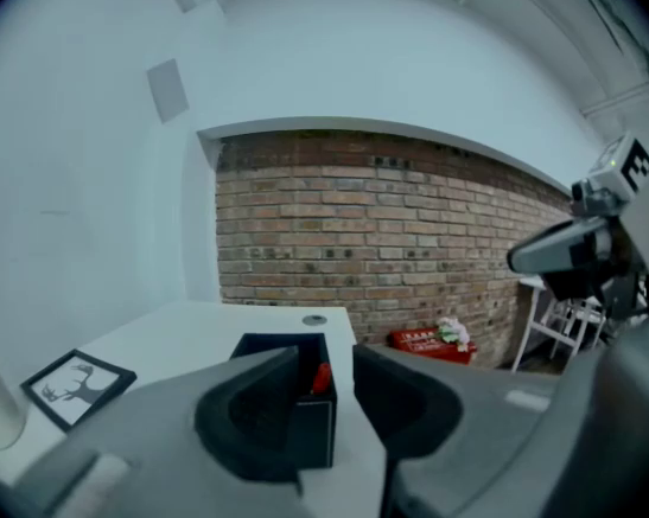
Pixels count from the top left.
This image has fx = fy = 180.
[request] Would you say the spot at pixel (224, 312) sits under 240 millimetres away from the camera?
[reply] no
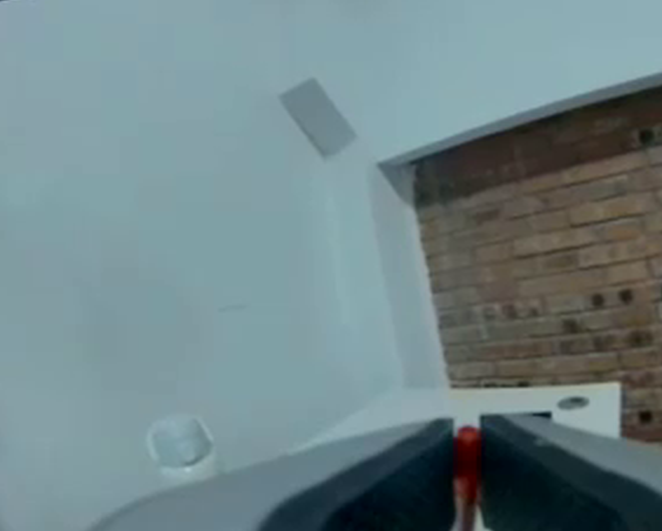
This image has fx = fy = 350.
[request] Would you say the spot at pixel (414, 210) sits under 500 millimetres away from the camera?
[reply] no
